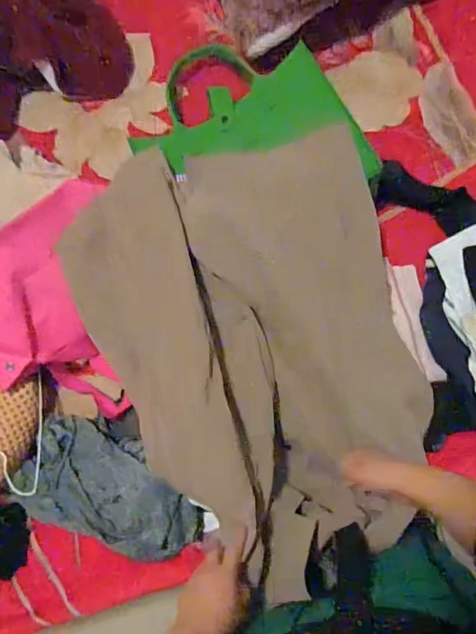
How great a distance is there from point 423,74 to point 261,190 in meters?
0.39

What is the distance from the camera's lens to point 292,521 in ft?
2.06

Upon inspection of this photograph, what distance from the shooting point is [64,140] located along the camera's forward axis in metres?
0.94

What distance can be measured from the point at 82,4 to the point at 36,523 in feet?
3.06

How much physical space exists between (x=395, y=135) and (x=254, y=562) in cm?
72.7

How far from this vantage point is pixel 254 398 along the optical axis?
0.66 meters

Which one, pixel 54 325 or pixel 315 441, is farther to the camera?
pixel 54 325

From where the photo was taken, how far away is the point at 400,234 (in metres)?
0.81

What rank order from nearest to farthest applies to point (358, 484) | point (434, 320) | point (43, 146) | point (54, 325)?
point (358, 484), point (434, 320), point (54, 325), point (43, 146)

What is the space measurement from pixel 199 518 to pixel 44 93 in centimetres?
80.7

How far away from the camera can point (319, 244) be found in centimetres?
69.0

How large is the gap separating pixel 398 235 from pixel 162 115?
486 millimetres

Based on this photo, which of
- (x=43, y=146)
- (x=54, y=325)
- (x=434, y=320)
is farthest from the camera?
(x=43, y=146)

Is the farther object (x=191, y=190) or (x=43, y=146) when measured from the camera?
(x=43, y=146)

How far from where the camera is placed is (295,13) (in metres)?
0.79

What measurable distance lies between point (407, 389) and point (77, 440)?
519mm

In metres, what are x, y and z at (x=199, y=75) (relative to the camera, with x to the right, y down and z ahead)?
(-0.056, -0.389, 0.845)

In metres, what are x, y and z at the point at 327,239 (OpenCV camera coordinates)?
(0.134, -0.104, 0.687)

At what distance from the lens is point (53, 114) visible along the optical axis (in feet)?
3.12

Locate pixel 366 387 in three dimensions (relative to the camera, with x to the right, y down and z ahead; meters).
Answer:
(0.193, 0.109, 0.668)

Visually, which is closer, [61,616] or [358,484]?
[358,484]

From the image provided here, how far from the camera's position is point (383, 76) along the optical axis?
2.789ft

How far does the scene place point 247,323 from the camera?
27.12 inches
